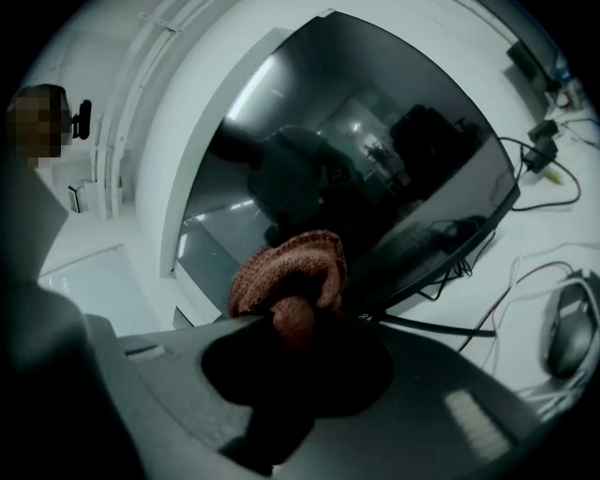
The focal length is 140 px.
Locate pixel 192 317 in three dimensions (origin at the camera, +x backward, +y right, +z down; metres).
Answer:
(-1.151, -1.132, 0.819)

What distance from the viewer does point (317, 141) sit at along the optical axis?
13.5 cm

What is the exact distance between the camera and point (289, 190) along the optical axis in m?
0.164

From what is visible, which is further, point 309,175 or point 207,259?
point 207,259

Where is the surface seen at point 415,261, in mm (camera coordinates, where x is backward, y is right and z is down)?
(-141, 137, 26)

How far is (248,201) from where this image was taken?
0.186m

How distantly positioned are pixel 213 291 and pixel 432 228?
1.402 feet

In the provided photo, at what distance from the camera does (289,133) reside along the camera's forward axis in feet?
0.461

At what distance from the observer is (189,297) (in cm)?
121.7

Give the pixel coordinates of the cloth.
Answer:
(291, 273)

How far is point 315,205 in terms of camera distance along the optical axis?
0.524 feet

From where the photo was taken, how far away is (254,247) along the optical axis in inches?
8.23

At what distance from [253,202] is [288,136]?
9.4 centimetres

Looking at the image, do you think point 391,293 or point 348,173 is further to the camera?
point 391,293

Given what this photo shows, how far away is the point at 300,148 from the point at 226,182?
4.75 inches

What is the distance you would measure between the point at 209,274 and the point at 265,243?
7.51 inches

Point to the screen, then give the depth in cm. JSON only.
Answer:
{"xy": [375, 169], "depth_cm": 12.7}

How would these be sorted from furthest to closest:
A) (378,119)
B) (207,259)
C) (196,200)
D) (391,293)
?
(207,259)
(196,200)
(391,293)
(378,119)

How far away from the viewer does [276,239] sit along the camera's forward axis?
19.2cm
